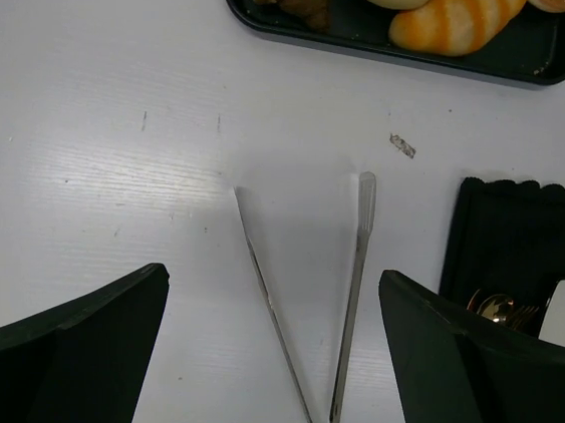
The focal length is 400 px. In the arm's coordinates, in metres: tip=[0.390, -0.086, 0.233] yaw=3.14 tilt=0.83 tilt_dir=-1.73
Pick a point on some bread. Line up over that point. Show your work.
Bread: pixel (462, 17)
Spot straight below the gripper: (242, 234)
Gap right in the image ≈ 0.187 m
Gap up in the image ≈ 0.190 m
Image right, in the arm's axes = (cos(yaw), sin(yaw)) = (cos(3.14), sin(3.14)) = (-1.000, 0.002)
Image up, in the arm's axes = (-sin(yaw), cos(yaw)) = (-0.002, -1.000)
Move = gap right * image right + gap up * image up = 0.187 * (-1.000, 0.002) + 0.190 * (-0.002, -1.000) = (-0.187, -0.190) m
New position = tip + move = (0.390, -0.086) + (-0.187, -0.190) = (0.203, -0.276) m
Distance to move = sqrt((-0.187)^2 + (-0.190)^2) = 0.267 m
Lined up already (within 0.02 m)? 0.267 >= 0.02, so no
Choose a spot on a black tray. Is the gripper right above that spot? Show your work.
Black tray: pixel (540, 49)
Spot straight below the gripper: (242, 234)
Gap right in the image ≈ 0.295 m
Gap up in the image ≈ 0.183 m
Image right, in the arm's axes = (cos(yaw), sin(yaw)) = (cos(3.14), sin(3.14)) = (-1.000, 0.002)
Image up, in the arm's axes = (-sin(yaw), cos(yaw)) = (-0.002, -1.000)
Move = gap right * image right + gap up * image up = 0.295 * (-1.000, 0.002) + 0.183 * (-0.002, -1.000) = (-0.295, -0.182) m
New position = tip + move = (0.390, -0.086) + (-0.295, -0.182) = (0.095, -0.268) m
Distance to move = sqrt((-0.295)^2 + (-0.182)^2) = 0.347 m
Lined up (within 0.02 m)? 0.347 >= 0.02, so no
